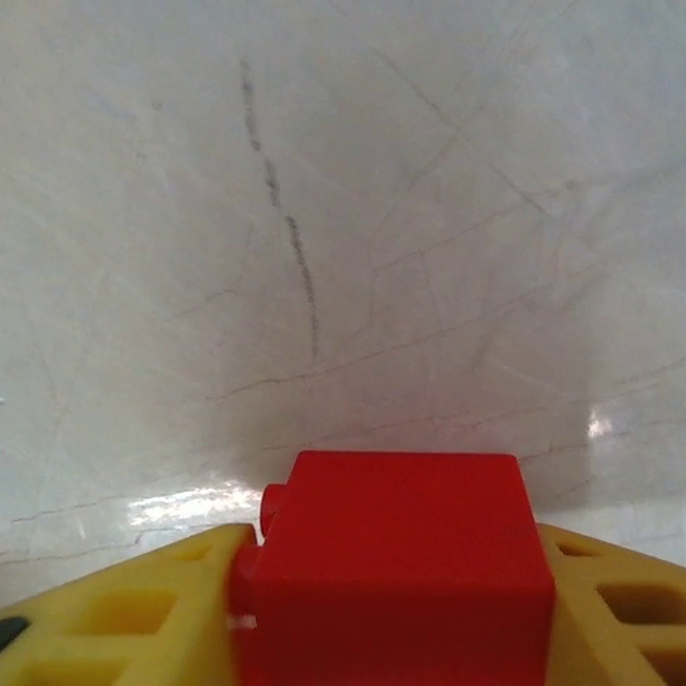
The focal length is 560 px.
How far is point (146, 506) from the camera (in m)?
0.107
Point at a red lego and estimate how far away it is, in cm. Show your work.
Pixel: (400, 570)
Edges: (235, 568), (549, 568)
Size in pixels = 549 - 235 = 314 px
Physical size ≈ 4.2 cm
Distance from the camera = focal length · physical size / size in pixels = 560 · 4.2 / 314 = 7.5 cm
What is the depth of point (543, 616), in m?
0.070
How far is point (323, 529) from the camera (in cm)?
7.9
